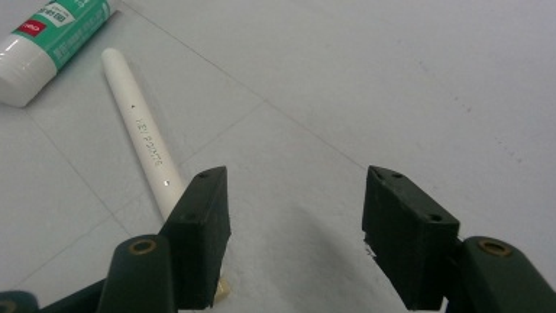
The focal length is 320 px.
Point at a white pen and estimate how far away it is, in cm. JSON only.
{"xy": [139, 131], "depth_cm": 14.0}
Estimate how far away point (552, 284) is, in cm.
11.9
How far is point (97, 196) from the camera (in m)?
0.136
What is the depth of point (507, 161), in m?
0.149
